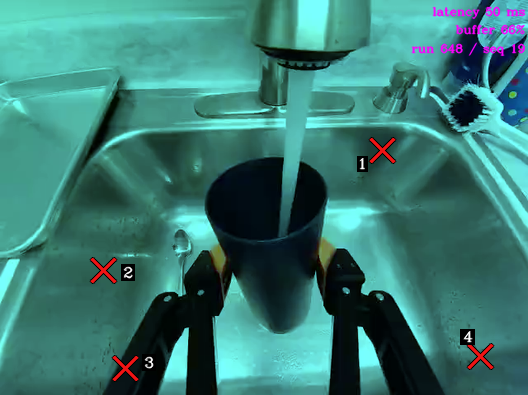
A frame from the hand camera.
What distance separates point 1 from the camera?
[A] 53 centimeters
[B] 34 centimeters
B
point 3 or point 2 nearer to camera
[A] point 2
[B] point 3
B
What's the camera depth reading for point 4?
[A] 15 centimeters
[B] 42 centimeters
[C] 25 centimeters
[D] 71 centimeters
C
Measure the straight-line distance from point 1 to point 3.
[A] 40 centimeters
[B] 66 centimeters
A
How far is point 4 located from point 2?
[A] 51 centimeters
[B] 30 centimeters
A
